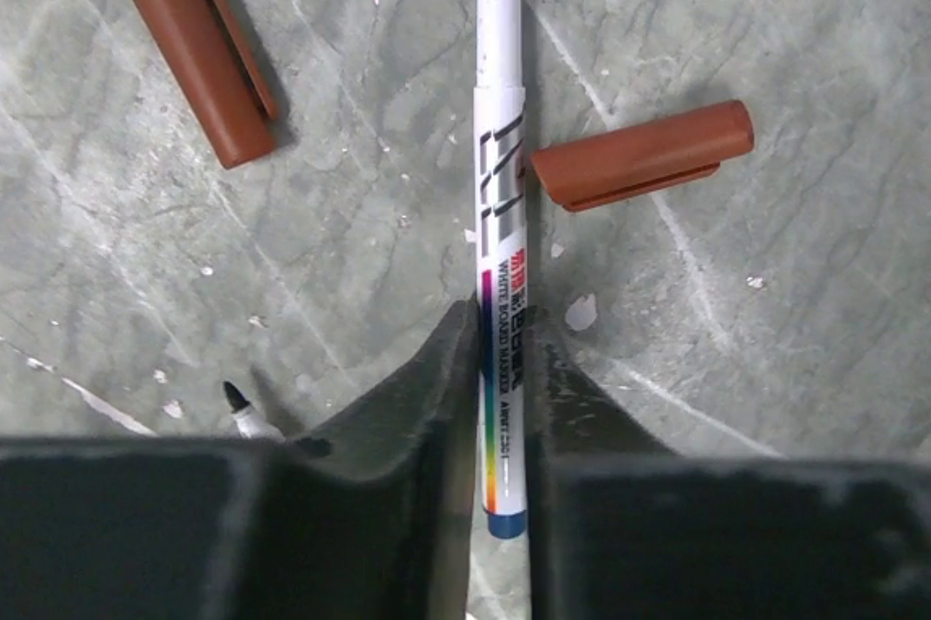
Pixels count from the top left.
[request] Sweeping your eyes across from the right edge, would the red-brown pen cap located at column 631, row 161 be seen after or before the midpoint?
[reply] before
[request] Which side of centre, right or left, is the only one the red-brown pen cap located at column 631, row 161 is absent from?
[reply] left
